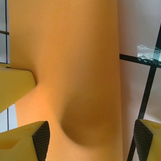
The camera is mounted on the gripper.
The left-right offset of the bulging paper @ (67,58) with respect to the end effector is 0.018 m to the left.
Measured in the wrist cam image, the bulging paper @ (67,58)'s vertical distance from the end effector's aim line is 0.035 m up.
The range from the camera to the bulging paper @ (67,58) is 0.109 m.
